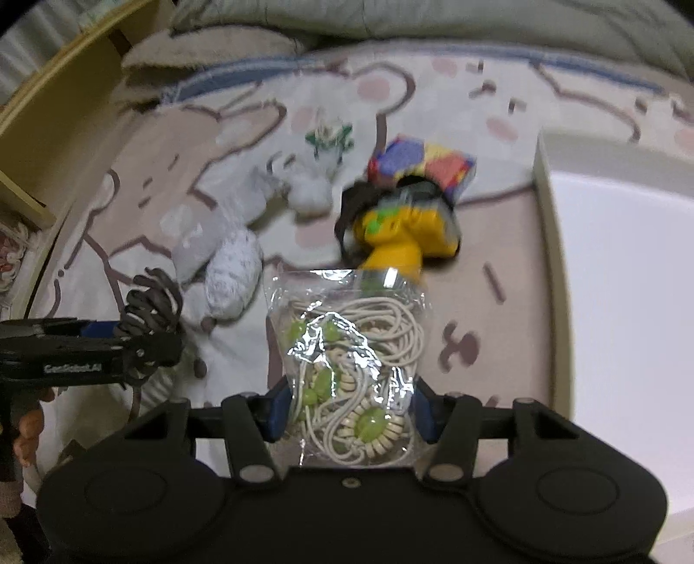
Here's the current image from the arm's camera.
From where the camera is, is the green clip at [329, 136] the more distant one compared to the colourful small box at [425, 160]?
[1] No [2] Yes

2

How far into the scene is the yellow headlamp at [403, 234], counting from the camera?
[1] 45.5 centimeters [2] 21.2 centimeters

2

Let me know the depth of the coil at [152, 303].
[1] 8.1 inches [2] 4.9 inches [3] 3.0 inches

1

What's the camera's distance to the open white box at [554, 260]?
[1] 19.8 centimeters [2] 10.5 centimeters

1

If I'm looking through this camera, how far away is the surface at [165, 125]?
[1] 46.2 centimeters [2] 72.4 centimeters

1

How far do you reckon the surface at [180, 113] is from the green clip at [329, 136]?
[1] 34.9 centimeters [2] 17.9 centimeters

1

